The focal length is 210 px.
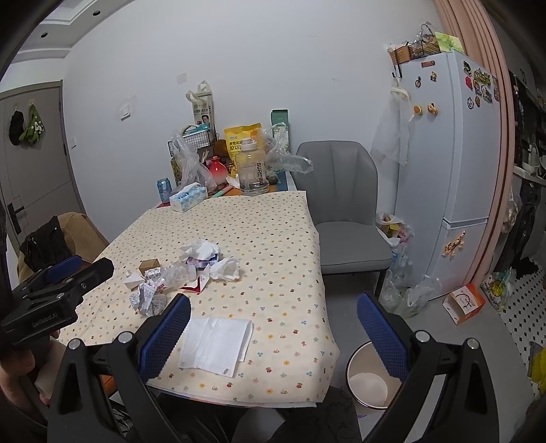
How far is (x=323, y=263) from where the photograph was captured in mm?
897

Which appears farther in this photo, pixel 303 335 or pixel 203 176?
pixel 203 176

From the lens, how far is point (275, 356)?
0.840ft

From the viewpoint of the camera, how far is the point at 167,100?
39.68 inches

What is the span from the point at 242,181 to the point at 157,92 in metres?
0.966

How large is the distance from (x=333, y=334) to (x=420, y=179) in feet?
3.291

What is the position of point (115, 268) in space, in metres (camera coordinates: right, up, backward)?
(-0.456, -0.099, -0.476)

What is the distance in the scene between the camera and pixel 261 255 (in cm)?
47.4

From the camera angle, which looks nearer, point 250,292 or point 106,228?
point 250,292

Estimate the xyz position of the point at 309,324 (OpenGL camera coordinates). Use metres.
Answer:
(0.056, -0.140, -0.299)

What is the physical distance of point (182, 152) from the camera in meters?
0.883

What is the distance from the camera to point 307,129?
3.648ft

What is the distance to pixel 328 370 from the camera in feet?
0.824

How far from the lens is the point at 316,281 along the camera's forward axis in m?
0.390

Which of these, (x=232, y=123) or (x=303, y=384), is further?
(x=232, y=123)

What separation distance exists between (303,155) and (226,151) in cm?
44.0

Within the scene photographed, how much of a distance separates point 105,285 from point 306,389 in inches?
20.67

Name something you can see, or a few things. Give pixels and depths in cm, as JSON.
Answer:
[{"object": "flat white napkin", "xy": [215, 344], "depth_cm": 26.8}, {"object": "bin", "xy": [369, 375], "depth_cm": 62.5}]
